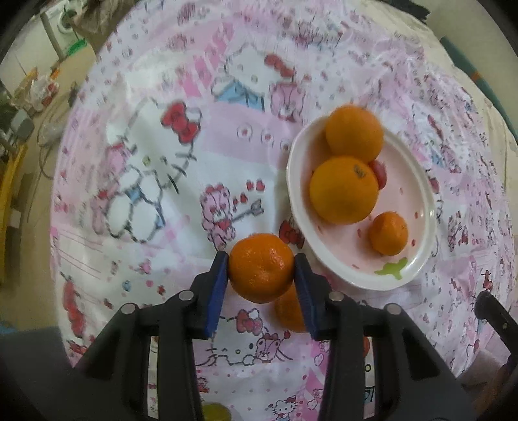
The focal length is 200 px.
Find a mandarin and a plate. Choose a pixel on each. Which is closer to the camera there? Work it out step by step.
Mandarin: at (261, 263), depth: about 11.2 cm
Plate: at (344, 249), depth: about 17.4 cm
Depths: 11.2 < 17.4
Answer: mandarin
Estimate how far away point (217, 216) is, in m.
0.156
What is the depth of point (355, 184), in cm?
14.3
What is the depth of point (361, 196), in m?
0.144
